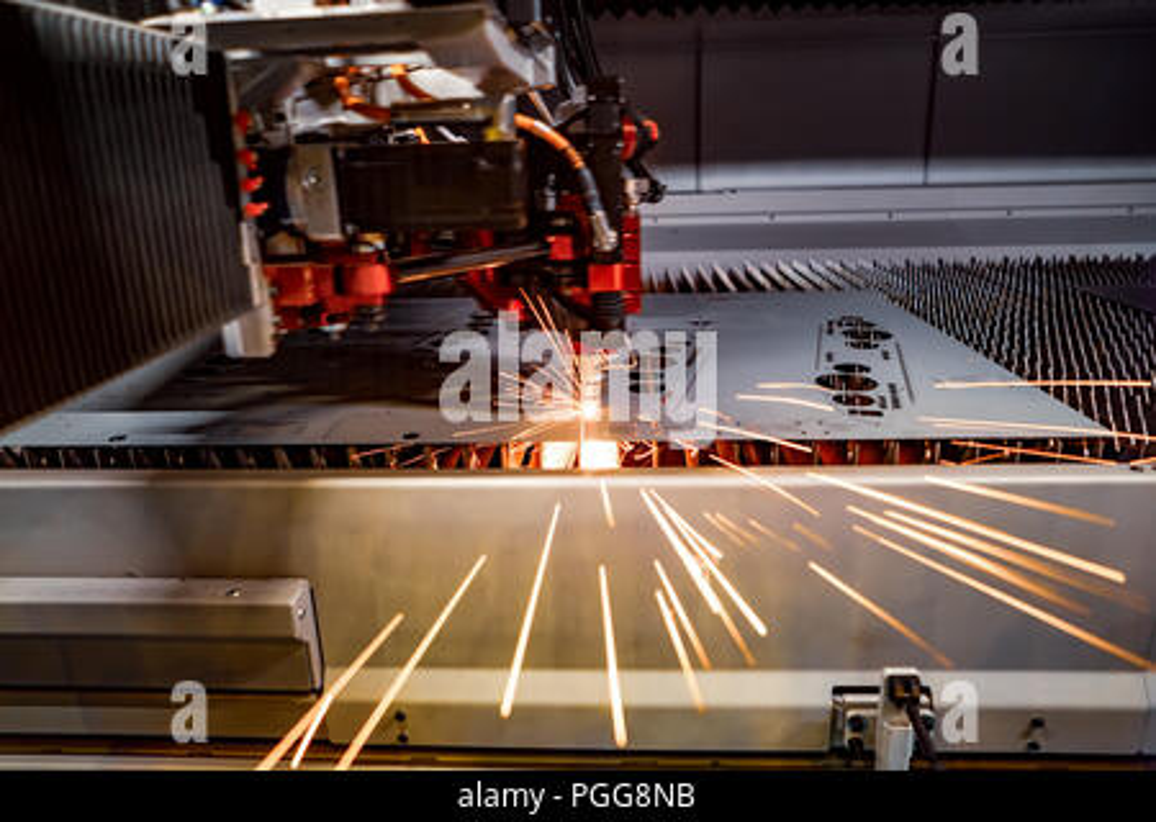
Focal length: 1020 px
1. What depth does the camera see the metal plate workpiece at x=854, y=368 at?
The camera is 162.8 cm from the metal plate workpiece at x=854, y=368.
